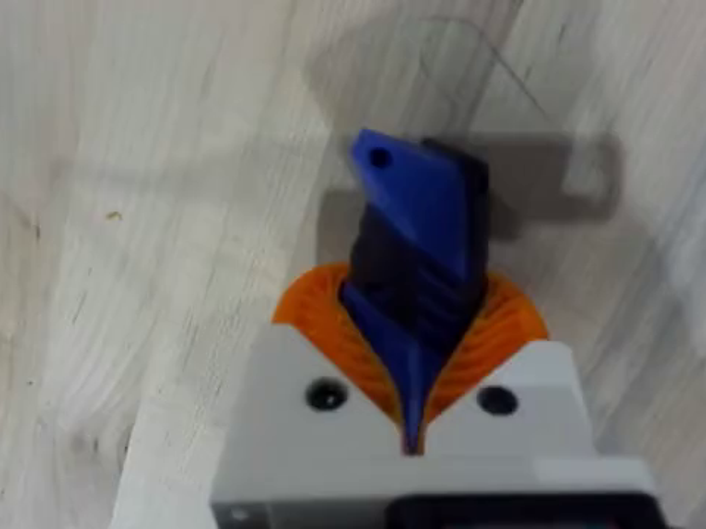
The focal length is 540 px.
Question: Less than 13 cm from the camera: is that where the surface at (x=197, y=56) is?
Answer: no

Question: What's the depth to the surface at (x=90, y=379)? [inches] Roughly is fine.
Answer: 10

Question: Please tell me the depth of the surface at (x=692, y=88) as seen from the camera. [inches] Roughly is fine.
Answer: 7

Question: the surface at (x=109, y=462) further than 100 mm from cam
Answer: yes

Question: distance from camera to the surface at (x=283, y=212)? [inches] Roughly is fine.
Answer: 9

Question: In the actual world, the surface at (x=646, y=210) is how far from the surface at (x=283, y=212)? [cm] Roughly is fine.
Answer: 14

